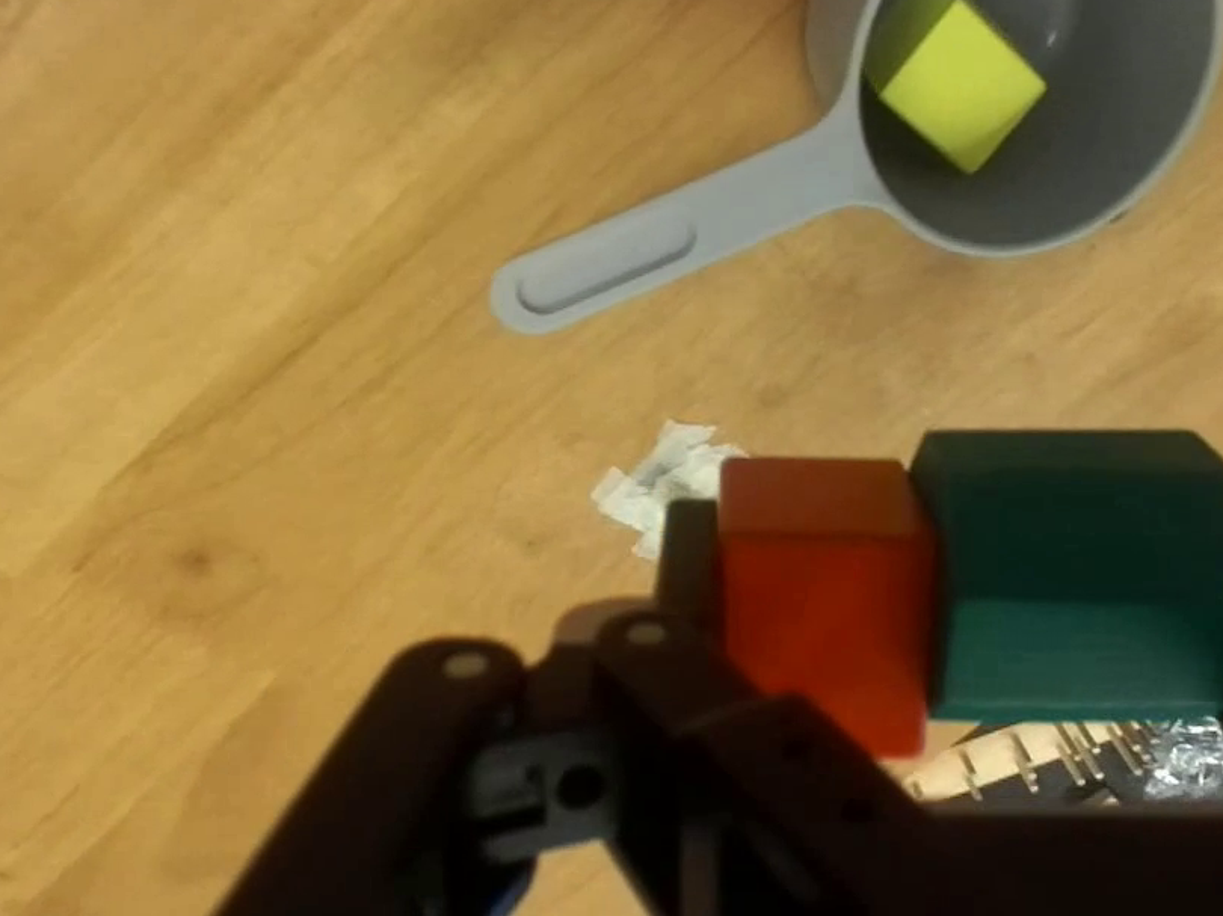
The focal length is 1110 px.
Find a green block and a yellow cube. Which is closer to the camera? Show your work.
Green block: pixel (1090, 519), depth ≈ 13.9 cm
Yellow cube: pixel (950, 74), depth ≈ 26.1 cm
Compare the depths: 13.9 < 26.1
Answer: green block
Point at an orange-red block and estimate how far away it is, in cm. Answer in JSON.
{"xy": [823, 519], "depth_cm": 14.3}
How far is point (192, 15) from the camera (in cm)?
24.7
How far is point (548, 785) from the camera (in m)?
0.114
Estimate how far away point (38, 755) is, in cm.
33.9
